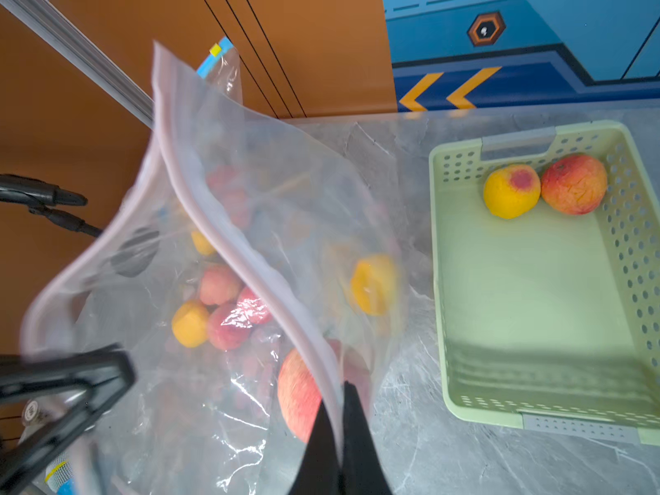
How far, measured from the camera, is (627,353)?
29.0 cm

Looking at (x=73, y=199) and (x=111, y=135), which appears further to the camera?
(x=111, y=135)

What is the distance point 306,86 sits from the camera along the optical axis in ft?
1.759

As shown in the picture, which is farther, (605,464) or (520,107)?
(520,107)

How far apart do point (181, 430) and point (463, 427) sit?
1.328 ft

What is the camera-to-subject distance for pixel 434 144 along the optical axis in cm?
45.8

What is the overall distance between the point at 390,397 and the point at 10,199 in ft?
1.968

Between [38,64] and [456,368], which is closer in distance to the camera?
[456,368]

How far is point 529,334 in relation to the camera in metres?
0.324

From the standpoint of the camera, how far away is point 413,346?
36.6 cm

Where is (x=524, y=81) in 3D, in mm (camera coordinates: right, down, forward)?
(306, -243, 418)

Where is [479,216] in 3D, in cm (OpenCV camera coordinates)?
(21.4, -4.2, 38.9)

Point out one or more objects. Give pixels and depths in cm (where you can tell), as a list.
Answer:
- green basket (437, 258): 32.1 cm
- peach (298, 396)

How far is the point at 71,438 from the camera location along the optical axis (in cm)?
11.3

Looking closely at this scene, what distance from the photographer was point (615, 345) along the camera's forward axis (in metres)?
0.295

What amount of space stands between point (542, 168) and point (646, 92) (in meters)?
0.206

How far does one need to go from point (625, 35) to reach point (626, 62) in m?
0.042

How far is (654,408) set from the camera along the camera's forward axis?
0.268 meters
